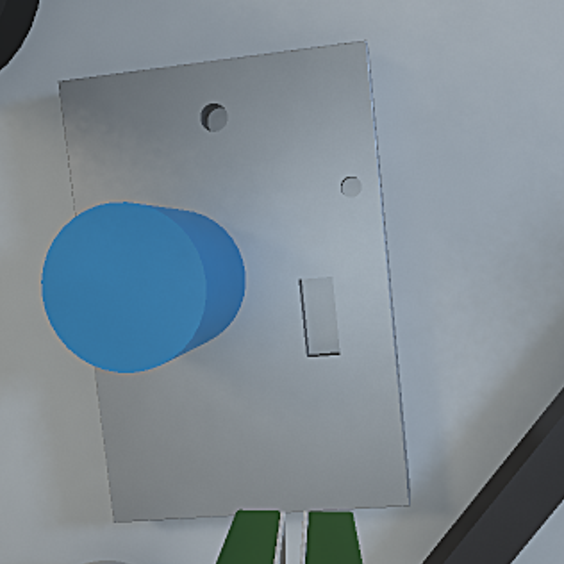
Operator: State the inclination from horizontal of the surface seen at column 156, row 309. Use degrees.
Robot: 0 deg
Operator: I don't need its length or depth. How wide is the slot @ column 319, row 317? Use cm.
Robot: 1.1 cm
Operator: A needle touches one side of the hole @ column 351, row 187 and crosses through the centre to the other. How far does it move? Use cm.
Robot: 0.7 cm
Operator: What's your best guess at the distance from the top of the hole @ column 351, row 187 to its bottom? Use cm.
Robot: 0.4 cm
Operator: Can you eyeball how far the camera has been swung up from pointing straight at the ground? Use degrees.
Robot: 11 deg
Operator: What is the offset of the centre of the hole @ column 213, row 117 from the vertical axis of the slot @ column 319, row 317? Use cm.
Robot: 7.5 cm
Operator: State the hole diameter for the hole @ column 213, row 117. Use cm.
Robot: 0.9 cm
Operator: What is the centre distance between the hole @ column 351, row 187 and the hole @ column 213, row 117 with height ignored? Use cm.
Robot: 5.1 cm
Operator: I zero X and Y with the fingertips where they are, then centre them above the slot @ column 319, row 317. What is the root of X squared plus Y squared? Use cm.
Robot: 3.3 cm
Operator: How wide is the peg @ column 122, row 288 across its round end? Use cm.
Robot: 4.7 cm
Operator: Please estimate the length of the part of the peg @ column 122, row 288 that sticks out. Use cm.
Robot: 4.4 cm
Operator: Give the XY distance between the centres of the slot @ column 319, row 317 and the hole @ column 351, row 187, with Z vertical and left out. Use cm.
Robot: 4.4 cm
